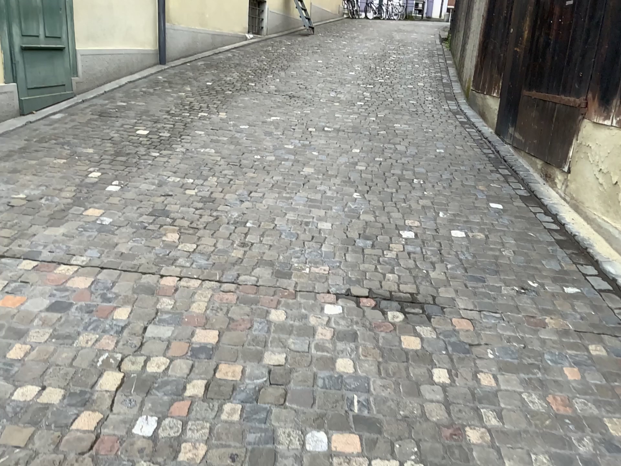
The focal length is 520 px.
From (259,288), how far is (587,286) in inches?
72.9

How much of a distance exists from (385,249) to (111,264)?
1.57 metres

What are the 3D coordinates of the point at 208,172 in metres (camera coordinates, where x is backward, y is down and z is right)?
(-4.08, -0.48, -0.76)

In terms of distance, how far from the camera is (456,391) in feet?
6.78

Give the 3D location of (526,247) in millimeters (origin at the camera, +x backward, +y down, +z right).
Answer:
(-3332, 92, 1425)

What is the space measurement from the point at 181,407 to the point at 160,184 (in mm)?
2207

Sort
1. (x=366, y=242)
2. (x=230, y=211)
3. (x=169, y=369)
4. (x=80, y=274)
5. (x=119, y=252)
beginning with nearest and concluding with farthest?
(x=169, y=369) → (x=80, y=274) → (x=119, y=252) → (x=366, y=242) → (x=230, y=211)

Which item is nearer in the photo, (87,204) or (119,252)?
(119,252)

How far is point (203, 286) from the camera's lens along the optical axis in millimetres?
2592

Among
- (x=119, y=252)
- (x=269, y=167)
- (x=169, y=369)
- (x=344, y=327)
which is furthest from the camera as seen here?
(x=269, y=167)

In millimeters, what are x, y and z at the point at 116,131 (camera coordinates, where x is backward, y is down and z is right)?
(-4949, -979, -1810)

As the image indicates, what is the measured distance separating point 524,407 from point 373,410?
60 cm

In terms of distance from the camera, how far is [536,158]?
4.53m

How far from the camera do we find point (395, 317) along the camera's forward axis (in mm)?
2500

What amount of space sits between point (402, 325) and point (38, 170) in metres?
3.05

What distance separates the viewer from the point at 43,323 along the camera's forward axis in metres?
2.27

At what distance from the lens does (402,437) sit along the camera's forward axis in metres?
1.83

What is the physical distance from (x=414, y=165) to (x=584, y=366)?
2670 mm

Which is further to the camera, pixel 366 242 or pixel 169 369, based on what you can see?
pixel 366 242

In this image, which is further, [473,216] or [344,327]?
[473,216]

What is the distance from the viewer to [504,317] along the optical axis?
101 inches

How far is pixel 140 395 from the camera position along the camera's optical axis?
191 centimetres

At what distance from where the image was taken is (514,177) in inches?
181
